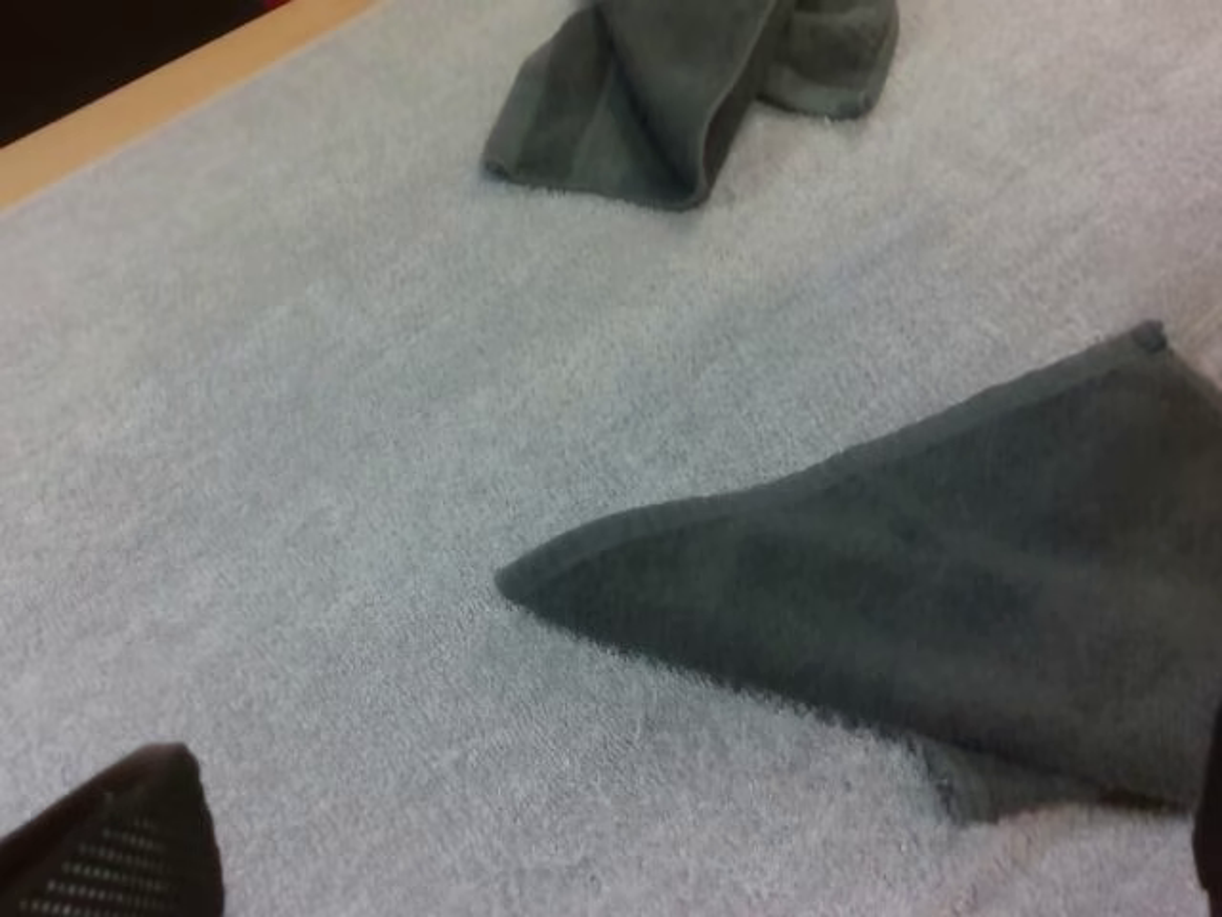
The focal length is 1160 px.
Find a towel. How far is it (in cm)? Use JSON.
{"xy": [625, 109], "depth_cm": 54.4}
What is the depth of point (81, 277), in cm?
51.3
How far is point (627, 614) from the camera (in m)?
0.412
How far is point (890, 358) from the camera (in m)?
0.471
